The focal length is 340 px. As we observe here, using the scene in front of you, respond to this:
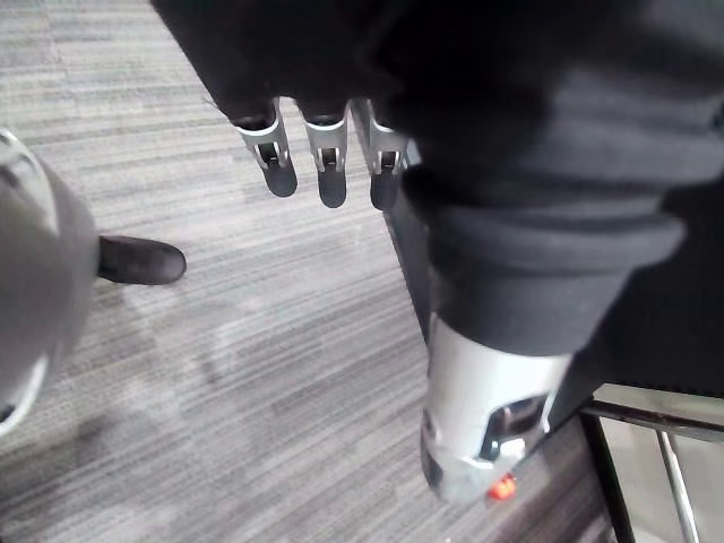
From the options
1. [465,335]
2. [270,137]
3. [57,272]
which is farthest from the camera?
[57,272]

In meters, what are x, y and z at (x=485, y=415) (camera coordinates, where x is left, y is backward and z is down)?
(-0.029, -0.088, 0.034)

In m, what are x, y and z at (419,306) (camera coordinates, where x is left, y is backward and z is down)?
(-0.093, -0.690, 0.050)

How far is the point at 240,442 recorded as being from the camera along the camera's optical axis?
54.6 centimetres

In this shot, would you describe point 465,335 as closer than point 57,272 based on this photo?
Yes

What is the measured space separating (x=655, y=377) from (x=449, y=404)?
0.775 m

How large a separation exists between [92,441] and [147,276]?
0.796ft

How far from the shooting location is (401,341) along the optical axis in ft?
2.225

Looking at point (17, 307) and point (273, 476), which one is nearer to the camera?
point (17, 307)

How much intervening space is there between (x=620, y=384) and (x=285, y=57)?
34.62 inches

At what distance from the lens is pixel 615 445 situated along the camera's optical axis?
0.828 m

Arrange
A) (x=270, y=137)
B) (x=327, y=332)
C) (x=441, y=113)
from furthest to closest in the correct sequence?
(x=327, y=332)
(x=270, y=137)
(x=441, y=113)

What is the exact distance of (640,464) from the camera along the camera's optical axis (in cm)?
78.6

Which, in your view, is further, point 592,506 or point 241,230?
point 592,506

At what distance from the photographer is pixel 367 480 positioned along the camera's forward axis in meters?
0.621

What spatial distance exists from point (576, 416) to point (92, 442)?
98.7cm

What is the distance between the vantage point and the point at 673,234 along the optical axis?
0.216 feet

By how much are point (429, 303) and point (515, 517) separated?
520mm

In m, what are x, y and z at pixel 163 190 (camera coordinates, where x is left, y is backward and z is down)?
(0.329, -0.542, -0.141)

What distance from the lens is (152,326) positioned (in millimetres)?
517

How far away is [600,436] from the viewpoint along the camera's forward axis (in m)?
0.857

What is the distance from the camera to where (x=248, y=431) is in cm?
55.2

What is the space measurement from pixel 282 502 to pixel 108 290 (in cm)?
42.3
